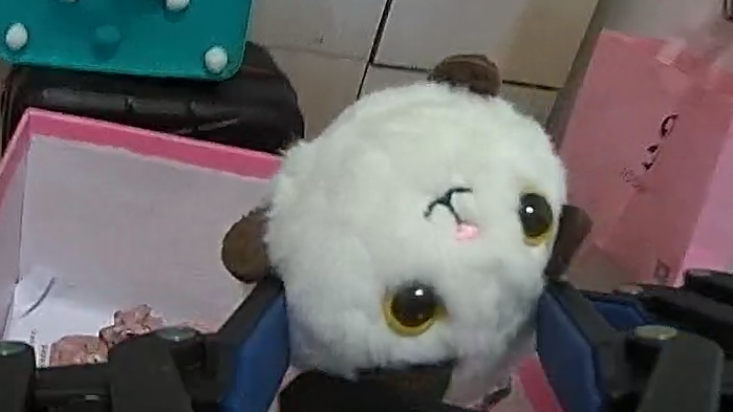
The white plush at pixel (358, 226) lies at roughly 5.2 inches from the camera.
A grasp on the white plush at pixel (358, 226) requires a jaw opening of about 2.0 inches.
